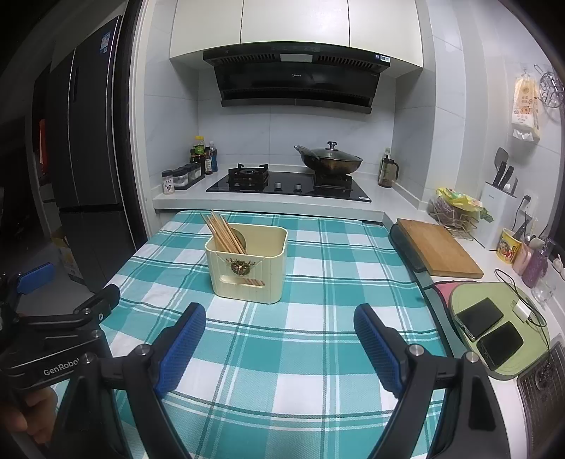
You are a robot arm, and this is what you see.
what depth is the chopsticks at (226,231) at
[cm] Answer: 49.6 cm
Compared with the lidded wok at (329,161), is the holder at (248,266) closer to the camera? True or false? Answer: true
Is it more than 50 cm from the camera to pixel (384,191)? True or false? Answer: true
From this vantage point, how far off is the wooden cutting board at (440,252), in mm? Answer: 503 mm
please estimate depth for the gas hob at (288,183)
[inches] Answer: 42.0 in
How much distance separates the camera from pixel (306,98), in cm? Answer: 105.9 cm
